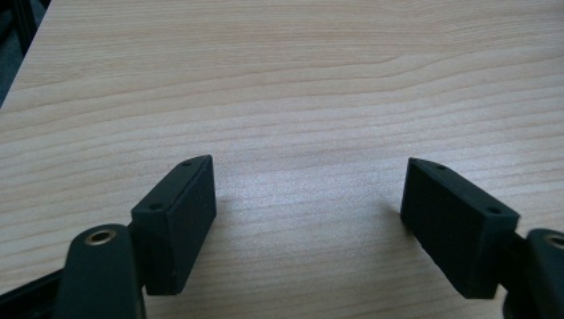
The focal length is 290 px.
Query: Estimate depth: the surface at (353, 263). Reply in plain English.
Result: The range from the camera to the surface at (353, 263) is 10.3 cm.
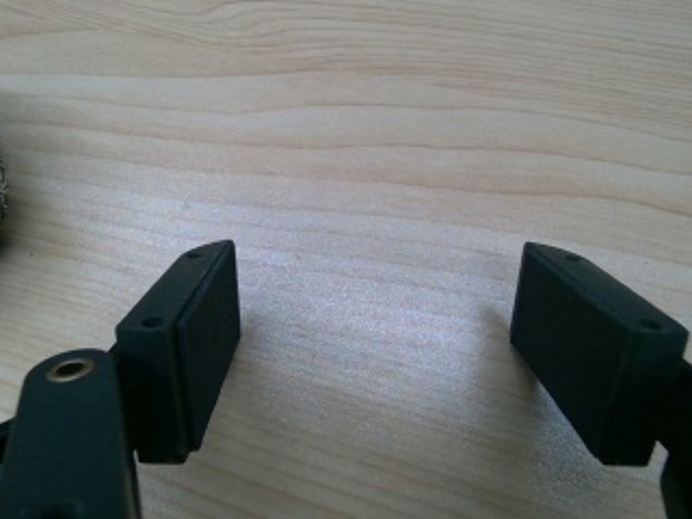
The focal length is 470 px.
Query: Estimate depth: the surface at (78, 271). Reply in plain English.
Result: The range from the camera to the surface at (78, 271) is 11.7 cm.
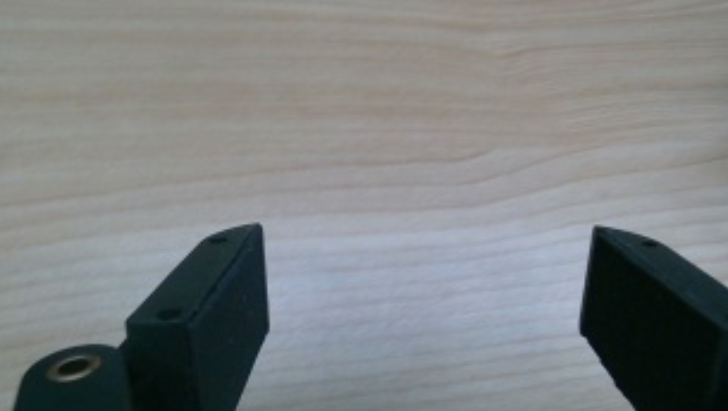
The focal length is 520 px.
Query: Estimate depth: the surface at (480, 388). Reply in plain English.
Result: The range from the camera to the surface at (480, 388) is 14.0 cm.
